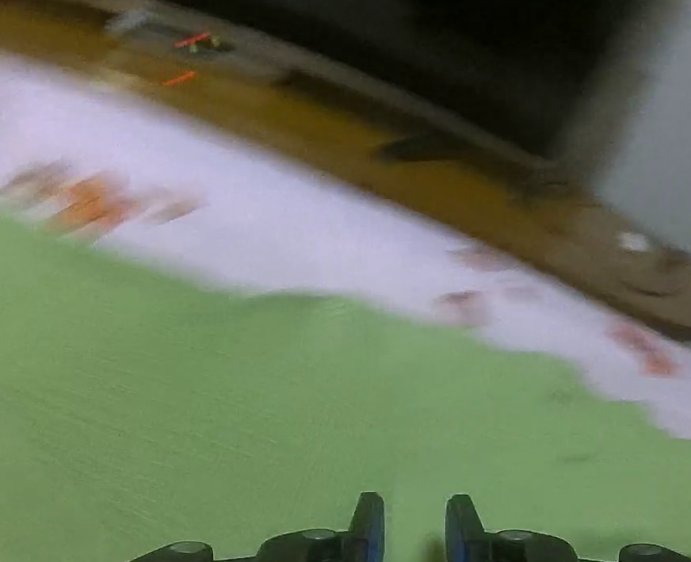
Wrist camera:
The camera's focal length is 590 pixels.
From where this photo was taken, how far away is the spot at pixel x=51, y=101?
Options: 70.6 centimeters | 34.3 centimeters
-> 34.3 centimeters
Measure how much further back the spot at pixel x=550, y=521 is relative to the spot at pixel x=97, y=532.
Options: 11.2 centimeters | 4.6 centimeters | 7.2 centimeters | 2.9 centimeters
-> 7.2 centimeters
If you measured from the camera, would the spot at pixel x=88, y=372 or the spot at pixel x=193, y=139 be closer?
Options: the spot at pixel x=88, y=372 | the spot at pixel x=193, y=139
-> the spot at pixel x=88, y=372
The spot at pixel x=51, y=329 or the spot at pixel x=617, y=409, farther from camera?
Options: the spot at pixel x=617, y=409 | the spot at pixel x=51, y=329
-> the spot at pixel x=617, y=409
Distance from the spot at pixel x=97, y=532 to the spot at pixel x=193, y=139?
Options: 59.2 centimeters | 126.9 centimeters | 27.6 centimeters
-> 27.6 centimeters
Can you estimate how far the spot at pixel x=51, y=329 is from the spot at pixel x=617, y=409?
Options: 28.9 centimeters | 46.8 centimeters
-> 28.9 centimeters
